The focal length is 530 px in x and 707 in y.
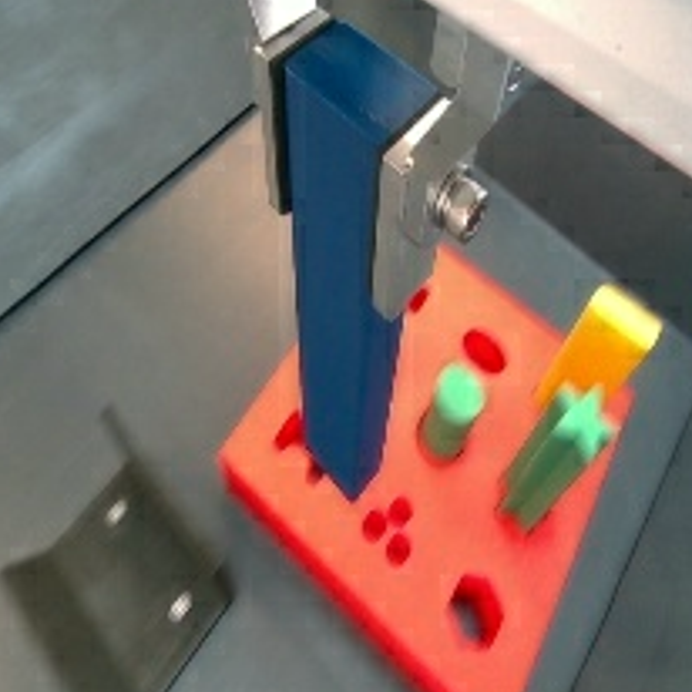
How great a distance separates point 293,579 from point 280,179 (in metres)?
0.30

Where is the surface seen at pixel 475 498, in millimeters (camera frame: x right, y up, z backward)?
(91, -81, -377)

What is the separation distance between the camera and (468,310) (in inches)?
17.35

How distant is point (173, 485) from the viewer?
41.4 centimetres

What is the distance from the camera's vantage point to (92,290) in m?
0.48

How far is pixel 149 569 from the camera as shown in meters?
0.38

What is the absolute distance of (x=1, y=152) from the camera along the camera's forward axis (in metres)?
0.45

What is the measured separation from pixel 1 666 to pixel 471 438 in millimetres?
355

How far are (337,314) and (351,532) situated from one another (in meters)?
0.22

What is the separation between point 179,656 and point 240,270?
0.26 m

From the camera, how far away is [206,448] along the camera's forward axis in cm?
42.8

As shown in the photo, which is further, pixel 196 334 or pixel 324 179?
pixel 196 334

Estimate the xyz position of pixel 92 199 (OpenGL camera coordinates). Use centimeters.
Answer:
(-24.7, 10.7, -49.5)

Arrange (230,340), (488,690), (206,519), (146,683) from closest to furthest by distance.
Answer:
(488,690) → (146,683) → (206,519) → (230,340)

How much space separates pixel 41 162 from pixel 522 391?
450 mm

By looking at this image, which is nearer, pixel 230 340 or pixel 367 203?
pixel 367 203

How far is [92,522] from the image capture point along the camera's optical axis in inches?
15.35

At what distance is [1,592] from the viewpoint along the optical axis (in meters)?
0.37

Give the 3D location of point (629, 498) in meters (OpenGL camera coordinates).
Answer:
(0.233, -0.094, -0.440)

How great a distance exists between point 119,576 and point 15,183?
28.5 centimetres

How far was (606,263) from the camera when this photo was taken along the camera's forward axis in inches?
20.79

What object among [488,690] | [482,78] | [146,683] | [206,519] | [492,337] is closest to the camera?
[482,78]

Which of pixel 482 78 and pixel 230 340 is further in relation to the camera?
pixel 230 340
